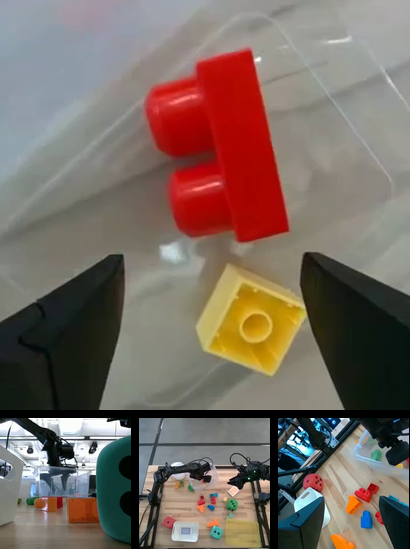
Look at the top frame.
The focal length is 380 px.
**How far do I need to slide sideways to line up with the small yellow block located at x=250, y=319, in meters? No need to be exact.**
Right 0.02 m

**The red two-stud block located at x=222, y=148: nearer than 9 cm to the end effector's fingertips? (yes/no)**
Yes

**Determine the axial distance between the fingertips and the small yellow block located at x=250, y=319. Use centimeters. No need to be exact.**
Around 4 cm

